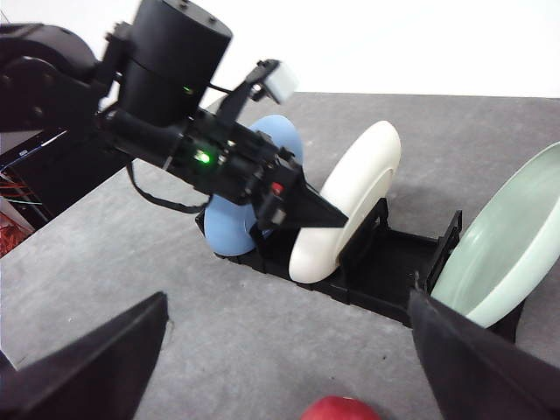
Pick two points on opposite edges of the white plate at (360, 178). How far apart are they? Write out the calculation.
Real size: about 18.8 cm
Opposite edges: (294, 280), (394, 129)
Apparent size = sqrt((394 - 294)^2 + (280 - 129)^2) = 181 px
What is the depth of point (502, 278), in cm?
26.7
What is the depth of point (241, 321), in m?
0.487
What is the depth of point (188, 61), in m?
0.284
